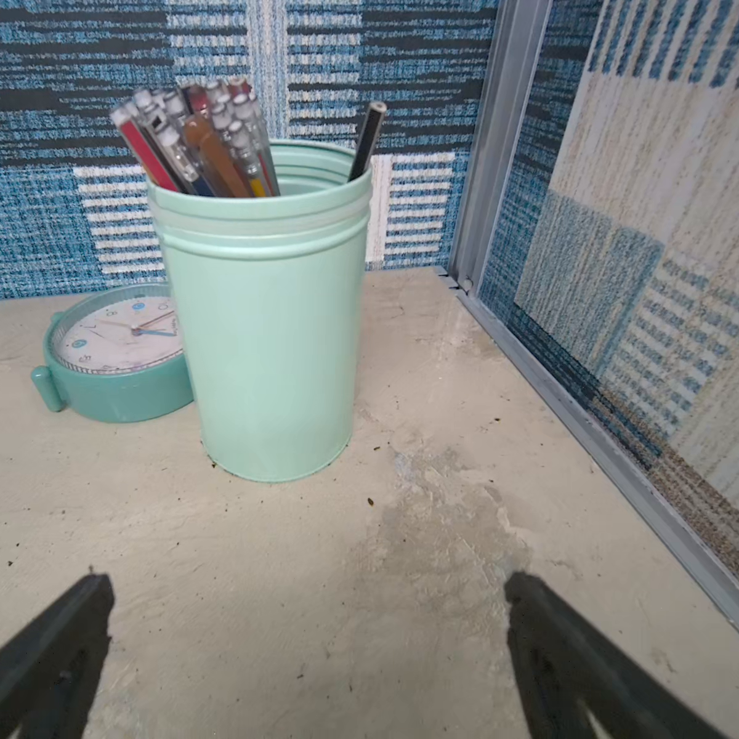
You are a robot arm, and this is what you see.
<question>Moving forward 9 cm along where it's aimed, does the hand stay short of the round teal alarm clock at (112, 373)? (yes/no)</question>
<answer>yes</answer>
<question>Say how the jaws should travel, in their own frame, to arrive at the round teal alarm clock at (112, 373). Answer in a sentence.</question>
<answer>Using the gripper's own axes, the move from the fingertips to the round teal alarm clock at (112, 373) is 13.3 cm to the left, 4.0 cm down and 18.2 cm forward.</answer>
